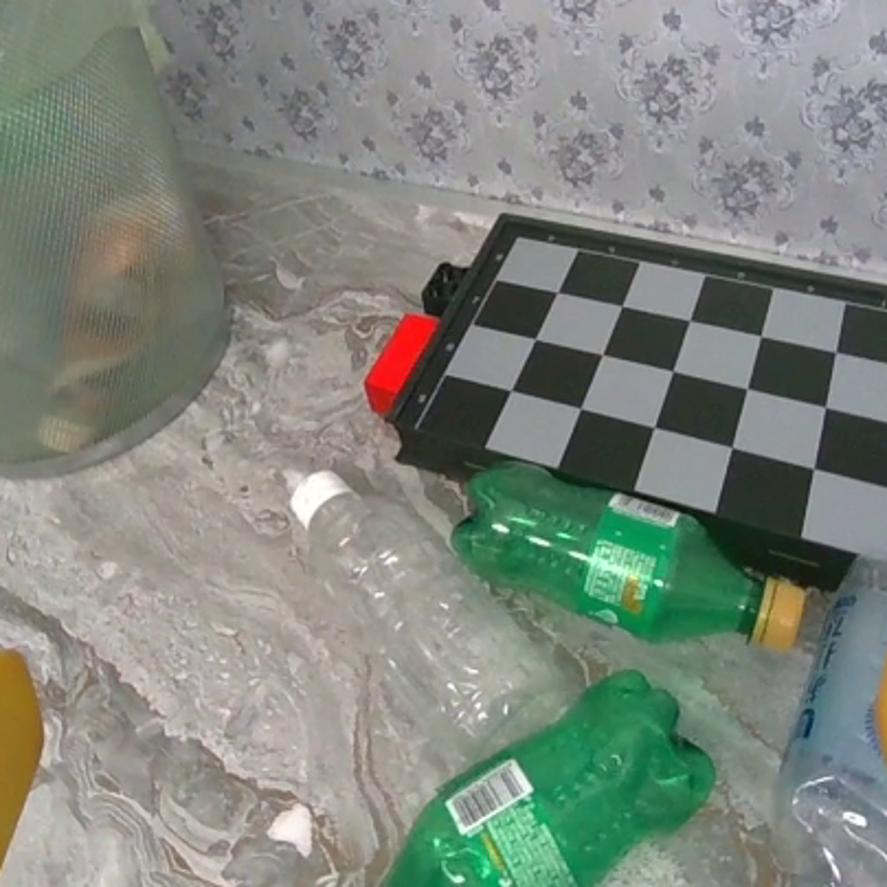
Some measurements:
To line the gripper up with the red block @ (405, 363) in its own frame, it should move 1.0 inches left and 5.7 inches down.
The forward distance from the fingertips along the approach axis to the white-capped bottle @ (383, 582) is 9.3 inches.
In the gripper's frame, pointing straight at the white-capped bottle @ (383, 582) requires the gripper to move down.
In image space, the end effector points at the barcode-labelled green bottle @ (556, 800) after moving down.
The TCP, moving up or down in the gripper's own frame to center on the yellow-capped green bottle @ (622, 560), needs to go 6.7 inches down.
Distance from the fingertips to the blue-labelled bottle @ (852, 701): 11.9 inches.
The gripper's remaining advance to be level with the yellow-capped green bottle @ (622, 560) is 9.3 inches.
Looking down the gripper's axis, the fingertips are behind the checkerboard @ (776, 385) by 13.2 inches.
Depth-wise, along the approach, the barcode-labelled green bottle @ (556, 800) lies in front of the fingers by 5.9 inches.
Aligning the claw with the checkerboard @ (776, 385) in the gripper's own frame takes 6.9 inches right and 5.3 inches down.
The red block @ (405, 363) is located 16.4 inches from the end effector's fingertips.
